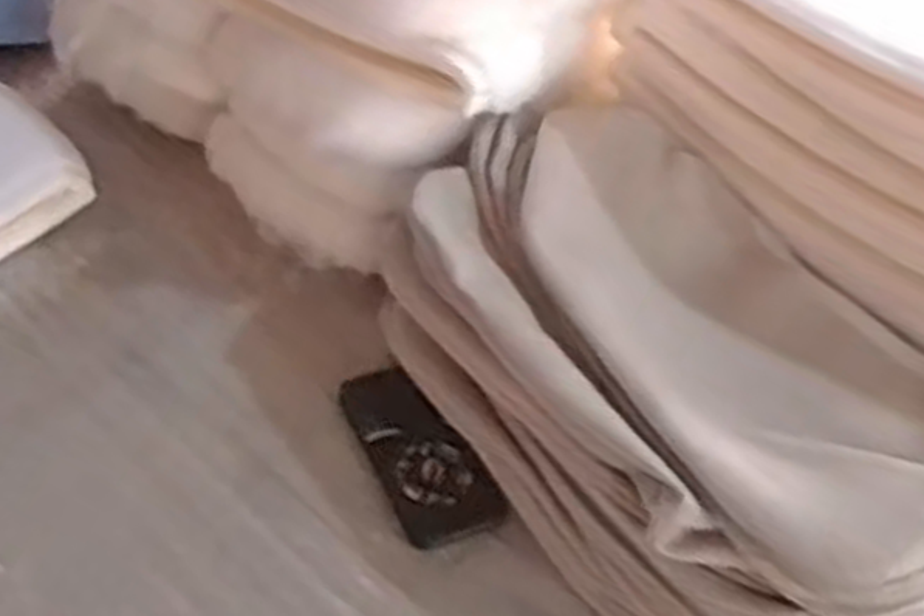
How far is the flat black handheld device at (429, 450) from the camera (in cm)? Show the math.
Endpoints: (377, 369), (465, 538)
Actual size ~ 15.2 cm
Apparent size = sqrt((465 - 377)**2 + (538 - 369)**2) = 191 px
Focal length ~ 1170 px
Depth = focal length * actual size / apparent size = 1170 * 15.2 / 191 = 93.1 cm
